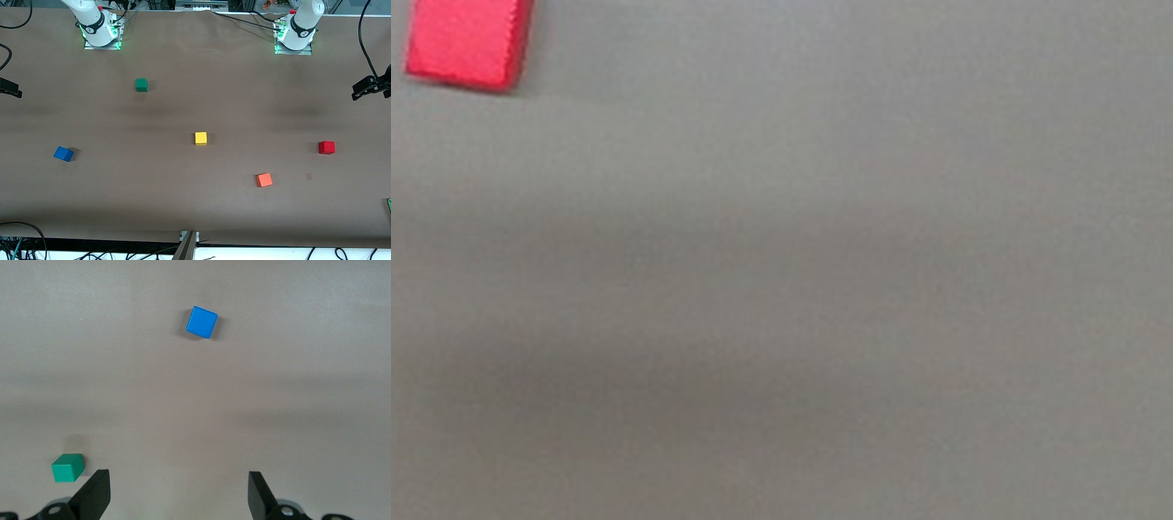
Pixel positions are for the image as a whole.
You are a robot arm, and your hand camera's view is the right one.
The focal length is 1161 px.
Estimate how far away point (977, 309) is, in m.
0.58
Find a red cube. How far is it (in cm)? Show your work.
Location: (469, 28)
Endpoints: (410, 22), (528, 39)
Size in the image = √((528 − 410)² + (39 − 22)²) = 119 px
Actual size ≈ 5.4 cm
Depth = focal length × actual size / size in the image = 1161 × 5.4 / 119 = 52.7 cm
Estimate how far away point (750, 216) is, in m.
0.58
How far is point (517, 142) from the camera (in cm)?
57.7
